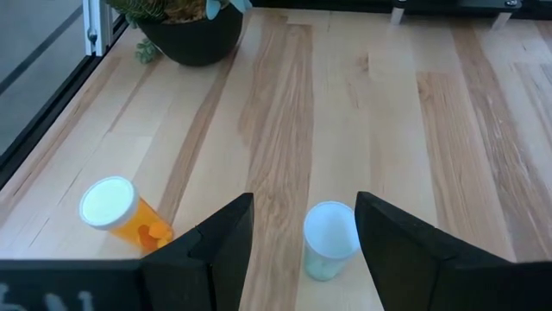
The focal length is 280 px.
Q1. Moving your eyes upward from the bottom of the picture, which do you hit first: the upright orange translucent bottle near (x=121, y=214) or the green potted plant near (x=186, y=31)?
A1. the upright orange translucent bottle

Q2. If you stood in front of the camera, facing it, which way, left or right, would you turn your head to look straight at the upright orange translucent bottle near (x=121, y=214)?
A2. right

